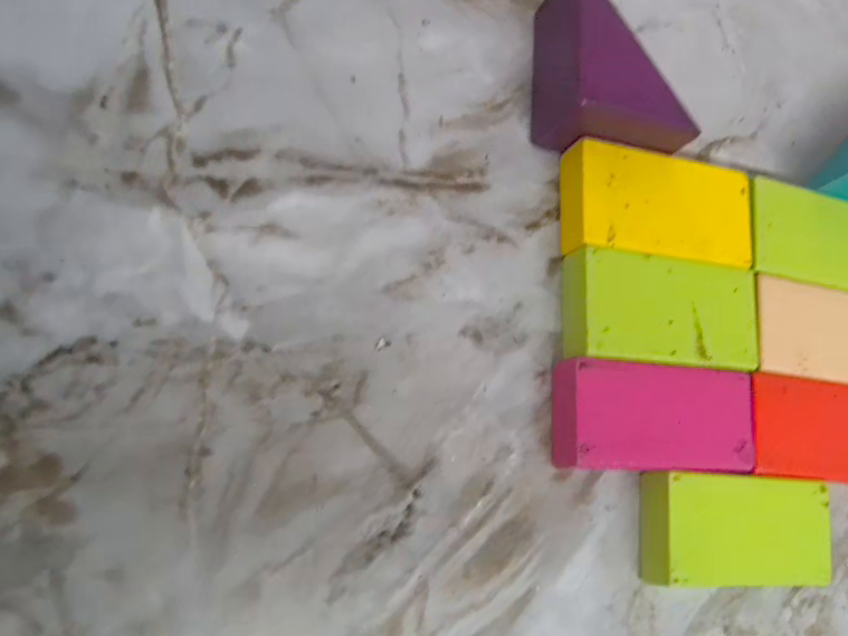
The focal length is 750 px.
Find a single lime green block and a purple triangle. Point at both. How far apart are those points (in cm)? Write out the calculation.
Single lime green block: at (737, 528), depth: about 21.8 cm
Purple triangle: at (592, 62), depth: about 20.3 cm
Gap across the image: about 12.8 cm
Depth gap = 21.8 - 20.3 = 1.5 cm
Total distance = sqrt(gap across the image^2 + depth gap^2) = sqrt(12.8^2 + 1.5^2) = 12.9 cm
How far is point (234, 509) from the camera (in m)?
0.18
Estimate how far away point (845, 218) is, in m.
0.25
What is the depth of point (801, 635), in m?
0.24
